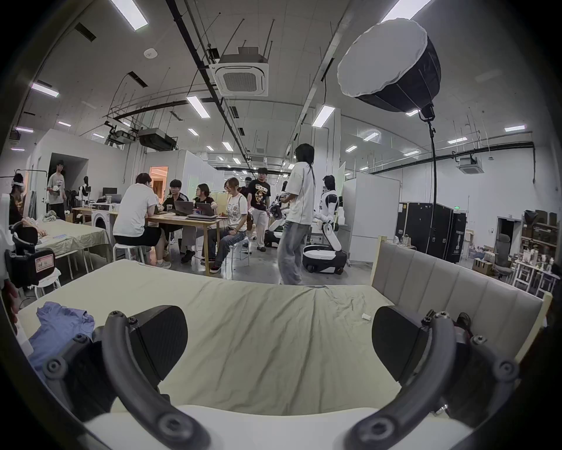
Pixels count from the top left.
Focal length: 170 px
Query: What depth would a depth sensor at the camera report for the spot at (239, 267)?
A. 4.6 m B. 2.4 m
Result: B.
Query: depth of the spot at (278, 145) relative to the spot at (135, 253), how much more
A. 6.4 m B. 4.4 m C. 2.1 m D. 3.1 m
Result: A.
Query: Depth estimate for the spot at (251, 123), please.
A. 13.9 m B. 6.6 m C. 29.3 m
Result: B.
